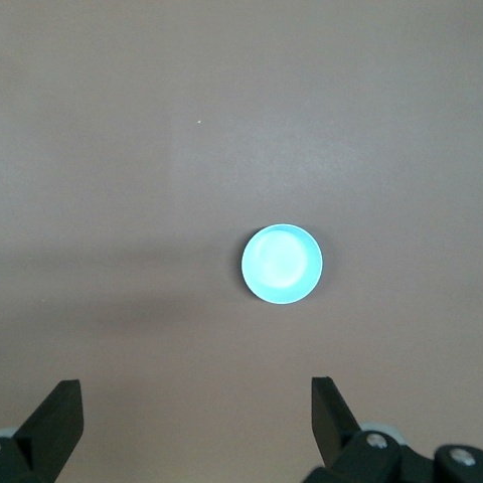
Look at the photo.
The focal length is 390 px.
**Where along the depth axis is the blue bowl at (281, 264), counting from the camera?
(A) 24.1 in (B) 35.0 in (C) 50.9 in**
(A) 24.1 in

**is the blue bowl at (281, 264) thinner than 8 in across
(A) Yes (B) No**
(A) Yes

